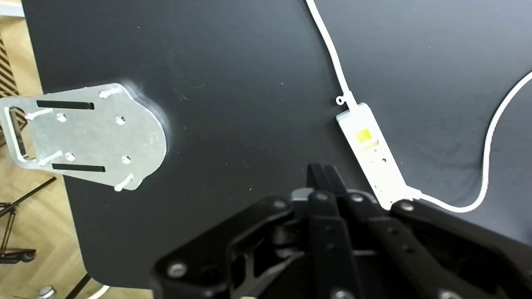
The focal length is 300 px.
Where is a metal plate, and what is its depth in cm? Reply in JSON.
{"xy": [95, 133], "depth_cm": 52.0}
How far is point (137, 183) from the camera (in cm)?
55.5
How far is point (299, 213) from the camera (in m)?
0.125
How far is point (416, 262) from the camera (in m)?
0.083
